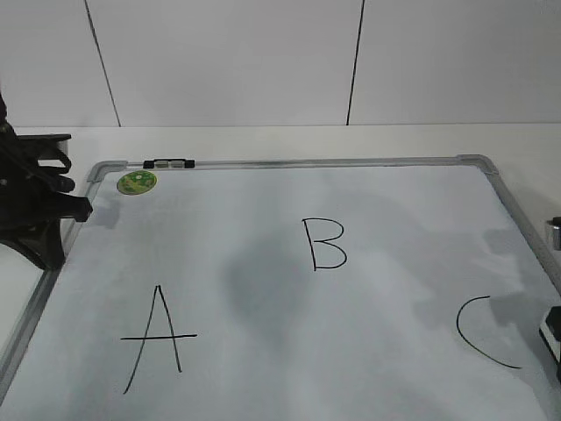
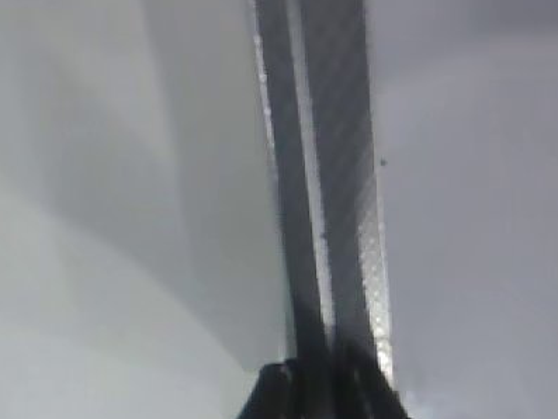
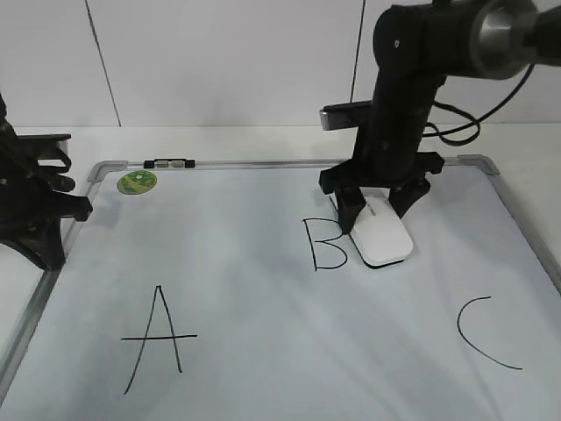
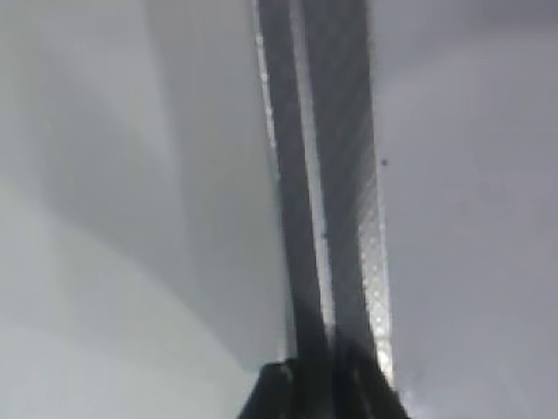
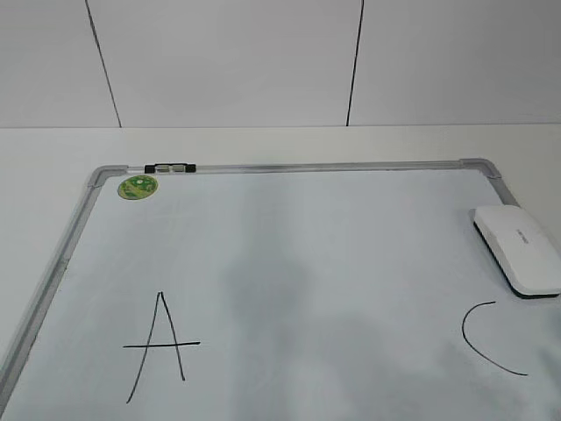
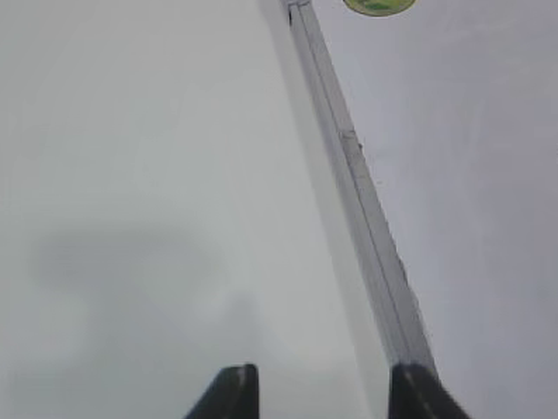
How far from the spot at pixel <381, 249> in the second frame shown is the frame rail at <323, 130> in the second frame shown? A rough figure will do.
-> 2 centimetres
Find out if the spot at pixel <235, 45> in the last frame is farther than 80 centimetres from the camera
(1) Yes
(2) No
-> (2) No
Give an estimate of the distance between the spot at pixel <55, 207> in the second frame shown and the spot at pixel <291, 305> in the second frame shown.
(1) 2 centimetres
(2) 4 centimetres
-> (2) 4 centimetres
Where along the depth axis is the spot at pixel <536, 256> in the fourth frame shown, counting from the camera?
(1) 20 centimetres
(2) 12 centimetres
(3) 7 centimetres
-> (2) 12 centimetres
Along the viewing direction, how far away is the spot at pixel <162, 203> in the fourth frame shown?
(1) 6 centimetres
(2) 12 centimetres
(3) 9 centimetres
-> (2) 12 centimetres
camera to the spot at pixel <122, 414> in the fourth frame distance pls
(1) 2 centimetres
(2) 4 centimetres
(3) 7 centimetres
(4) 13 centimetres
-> (4) 13 centimetres
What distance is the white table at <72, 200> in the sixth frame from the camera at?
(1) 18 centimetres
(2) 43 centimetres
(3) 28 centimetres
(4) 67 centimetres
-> (2) 43 centimetres
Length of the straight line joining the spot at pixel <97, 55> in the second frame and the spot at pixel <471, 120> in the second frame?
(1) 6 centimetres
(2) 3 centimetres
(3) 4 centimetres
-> (1) 6 centimetres
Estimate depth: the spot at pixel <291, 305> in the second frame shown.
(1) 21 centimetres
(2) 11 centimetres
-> (2) 11 centimetres
